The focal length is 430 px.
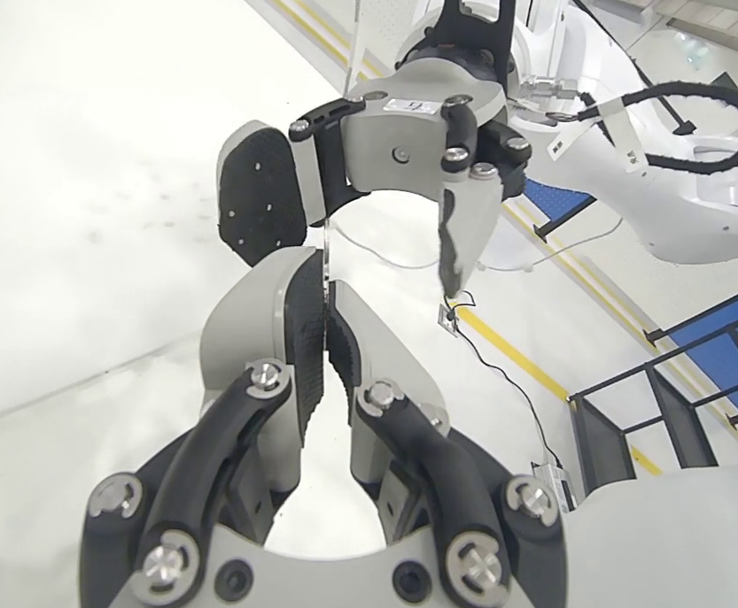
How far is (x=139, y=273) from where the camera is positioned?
24.0cm

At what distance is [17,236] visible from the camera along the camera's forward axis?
199mm

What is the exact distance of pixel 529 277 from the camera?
9.249ft

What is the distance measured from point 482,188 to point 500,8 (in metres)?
0.098

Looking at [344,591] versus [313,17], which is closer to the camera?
[344,591]

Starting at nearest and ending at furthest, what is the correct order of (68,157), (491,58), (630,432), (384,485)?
(384,485)
(491,58)
(68,157)
(630,432)

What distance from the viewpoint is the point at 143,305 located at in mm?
233

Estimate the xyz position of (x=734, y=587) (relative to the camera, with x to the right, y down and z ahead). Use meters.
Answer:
(0.245, 0.190, 0.287)

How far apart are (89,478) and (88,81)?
277mm

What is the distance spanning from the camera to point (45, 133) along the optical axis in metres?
0.238

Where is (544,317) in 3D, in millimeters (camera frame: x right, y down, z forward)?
(1041, 78, 2615)

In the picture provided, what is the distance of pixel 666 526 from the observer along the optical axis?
328 mm

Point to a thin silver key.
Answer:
(328, 257)

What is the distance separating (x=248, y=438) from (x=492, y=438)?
180.1cm

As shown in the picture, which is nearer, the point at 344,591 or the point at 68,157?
the point at 344,591

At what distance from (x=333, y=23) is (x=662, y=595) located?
315.3 centimetres

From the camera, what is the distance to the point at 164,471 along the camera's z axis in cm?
7.6

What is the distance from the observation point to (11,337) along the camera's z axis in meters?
0.178
